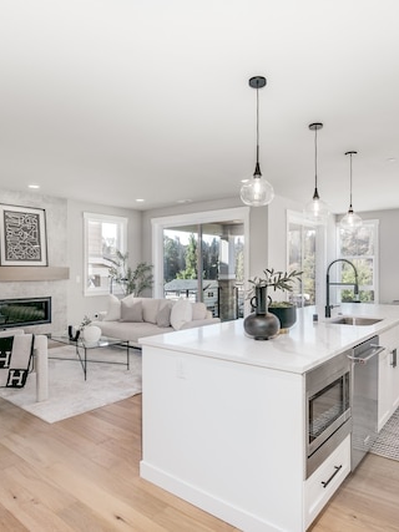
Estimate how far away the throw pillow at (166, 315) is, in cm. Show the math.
Edges: (167, 300), (162, 327)
Real span ≈ 41.8 cm
Span in the image = √((167 − 162)² + (327 − 300)²) = 27 px
Focal length ≈ 380 px
Depth = focal length × real span / span in the image = 380 × 41.8 / 27 = 588.3 cm
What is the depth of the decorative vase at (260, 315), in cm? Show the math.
Edges: (255, 286), (272, 338)
Real span ≈ 33.0 cm
Span in the image = √((272 − 255)² + (338 − 286)²) = 55 px
Depth = focal length × real span / span in the image = 380 × 33.0 / 55 = 228.0 cm
